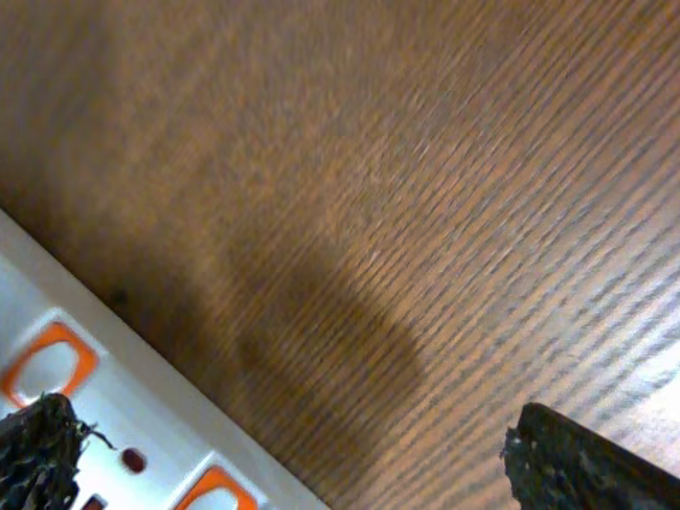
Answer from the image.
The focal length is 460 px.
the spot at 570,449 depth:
7.9 centimetres.
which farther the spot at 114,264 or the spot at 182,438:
The spot at 114,264.
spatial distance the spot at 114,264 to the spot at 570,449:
12.1 centimetres.
